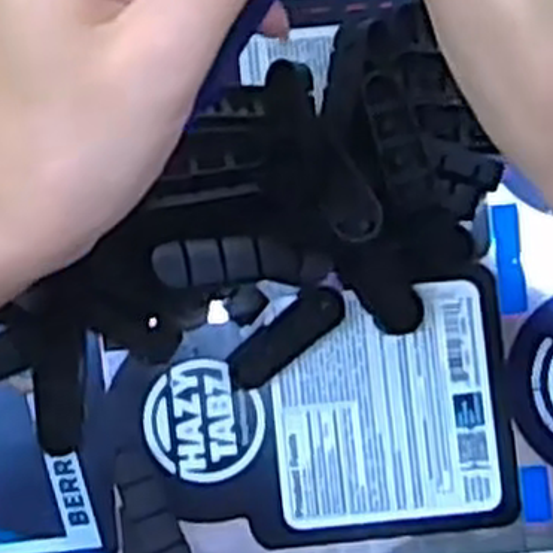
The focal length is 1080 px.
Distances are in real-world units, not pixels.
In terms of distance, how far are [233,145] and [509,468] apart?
15.4cm

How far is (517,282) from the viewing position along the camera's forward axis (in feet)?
1.34

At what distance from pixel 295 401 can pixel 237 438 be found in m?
0.03

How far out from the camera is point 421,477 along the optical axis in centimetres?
39.5

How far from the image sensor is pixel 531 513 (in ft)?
1.31

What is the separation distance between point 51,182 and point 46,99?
0.063 ft

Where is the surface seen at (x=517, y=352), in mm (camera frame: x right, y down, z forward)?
(87, 28, 406)

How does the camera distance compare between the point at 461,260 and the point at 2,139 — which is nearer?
the point at 2,139

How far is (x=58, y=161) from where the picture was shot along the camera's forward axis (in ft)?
0.80

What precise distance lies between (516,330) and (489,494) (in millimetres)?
60

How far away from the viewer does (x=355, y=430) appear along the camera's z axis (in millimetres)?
393

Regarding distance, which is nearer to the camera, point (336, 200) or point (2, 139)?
point (2, 139)

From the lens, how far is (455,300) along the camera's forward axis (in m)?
0.40

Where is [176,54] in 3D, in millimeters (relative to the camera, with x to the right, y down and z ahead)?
(-23, -51, 246)

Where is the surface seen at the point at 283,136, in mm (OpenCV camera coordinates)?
(2, -47, 366)

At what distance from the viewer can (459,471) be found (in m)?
0.40

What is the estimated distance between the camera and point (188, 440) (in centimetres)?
38.3

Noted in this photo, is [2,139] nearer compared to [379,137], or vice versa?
[2,139]

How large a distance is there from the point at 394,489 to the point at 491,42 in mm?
195

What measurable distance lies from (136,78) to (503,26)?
3.17 inches

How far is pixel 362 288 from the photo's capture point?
15.44 inches
